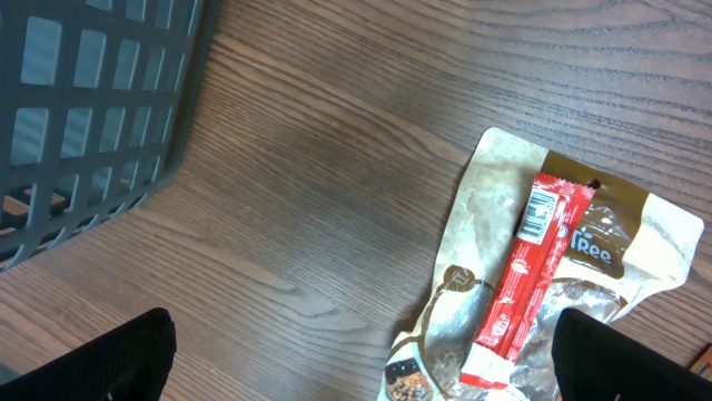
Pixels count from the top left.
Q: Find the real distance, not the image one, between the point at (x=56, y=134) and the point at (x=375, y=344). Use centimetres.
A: 25.8
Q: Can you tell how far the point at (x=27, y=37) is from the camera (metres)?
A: 0.135
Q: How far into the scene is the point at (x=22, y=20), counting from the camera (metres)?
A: 0.123
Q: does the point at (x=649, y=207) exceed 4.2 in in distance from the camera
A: yes
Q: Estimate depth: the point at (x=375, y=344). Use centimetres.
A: 30.6
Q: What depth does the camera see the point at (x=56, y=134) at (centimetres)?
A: 16.0
